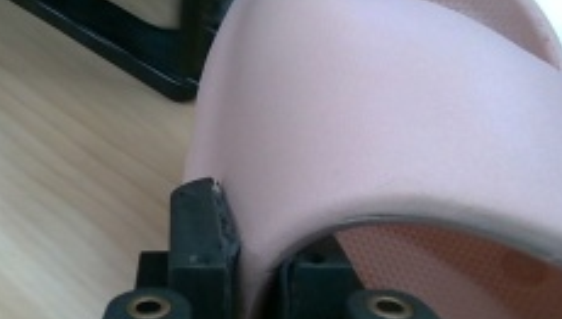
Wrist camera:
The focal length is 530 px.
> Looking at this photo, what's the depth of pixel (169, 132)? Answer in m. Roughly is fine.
0.27 m
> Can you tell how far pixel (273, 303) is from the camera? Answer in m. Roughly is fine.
0.08 m
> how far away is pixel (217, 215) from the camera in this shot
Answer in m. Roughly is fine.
0.09 m
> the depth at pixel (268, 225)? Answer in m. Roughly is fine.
0.08 m
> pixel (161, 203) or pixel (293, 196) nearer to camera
pixel (293, 196)
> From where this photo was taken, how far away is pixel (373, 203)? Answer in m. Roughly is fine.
0.08 m
